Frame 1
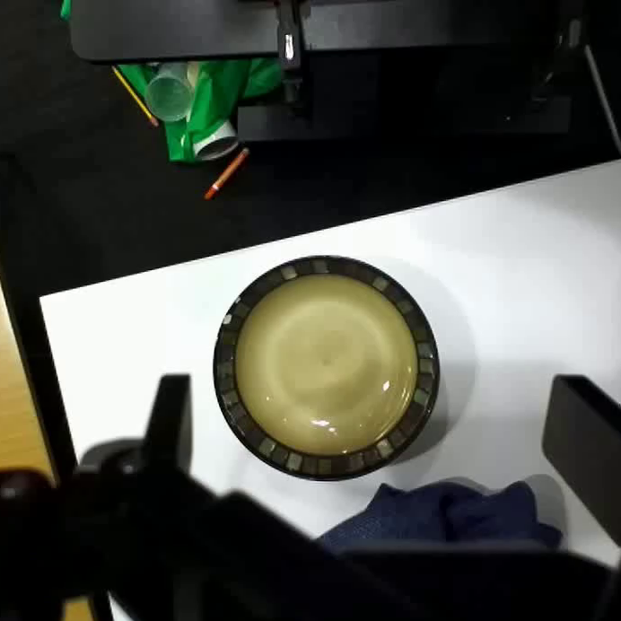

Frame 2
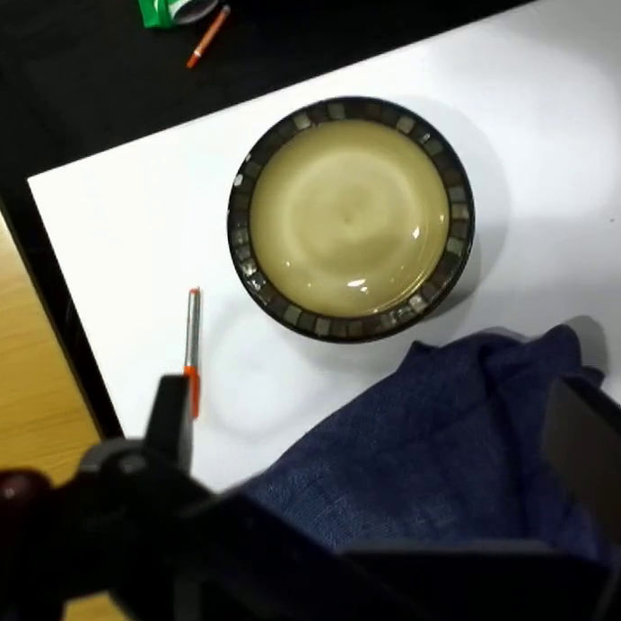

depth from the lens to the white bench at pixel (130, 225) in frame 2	619 millimeters
